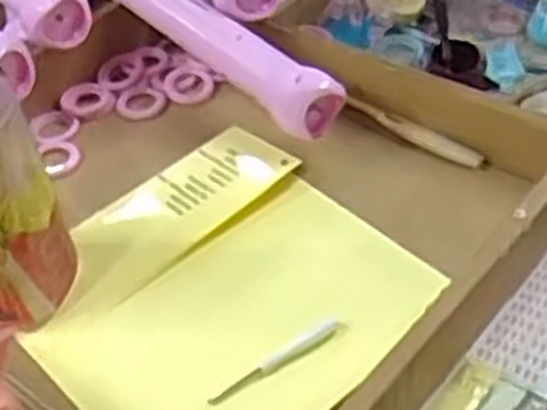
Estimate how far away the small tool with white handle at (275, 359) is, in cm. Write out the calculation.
Edges: (208, 404), (341, 322)
True size ≈ 8.5 cm
Size in pixels = √((341 - 208)² + (404 - 322)²) = 156 px
Focal length ≈ 950 px
Depth = focal length · true size / size in pixels = 950 · 8.5 / 156 = 51.8 cm
